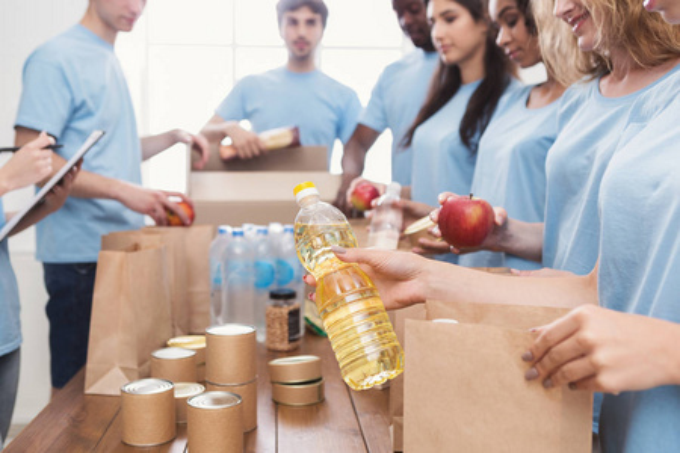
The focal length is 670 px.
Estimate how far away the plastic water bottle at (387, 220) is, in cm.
190.4
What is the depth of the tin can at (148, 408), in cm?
95.0
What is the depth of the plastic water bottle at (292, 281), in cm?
170.1
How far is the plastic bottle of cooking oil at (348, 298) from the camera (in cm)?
88.2
